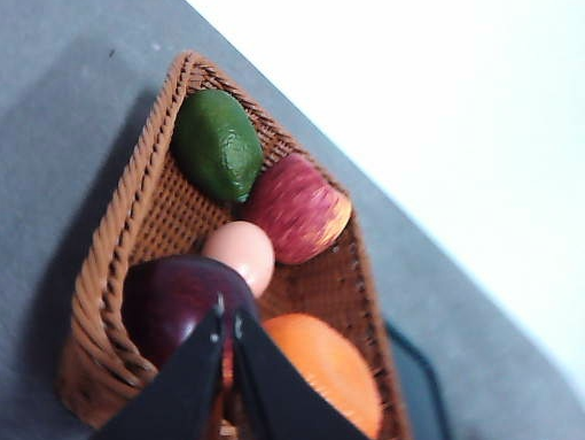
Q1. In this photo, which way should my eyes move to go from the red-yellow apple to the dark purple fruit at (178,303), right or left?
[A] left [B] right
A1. A

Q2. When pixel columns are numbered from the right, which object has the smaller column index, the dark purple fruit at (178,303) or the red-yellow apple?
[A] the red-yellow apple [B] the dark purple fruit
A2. A

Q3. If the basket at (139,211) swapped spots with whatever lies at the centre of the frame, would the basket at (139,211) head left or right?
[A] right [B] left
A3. A

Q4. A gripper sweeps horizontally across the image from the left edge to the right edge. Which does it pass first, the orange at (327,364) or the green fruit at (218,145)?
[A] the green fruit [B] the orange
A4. A

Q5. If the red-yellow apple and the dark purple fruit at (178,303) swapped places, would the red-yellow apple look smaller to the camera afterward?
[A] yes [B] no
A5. B

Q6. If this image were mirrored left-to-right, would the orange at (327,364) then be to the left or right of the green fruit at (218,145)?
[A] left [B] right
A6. A

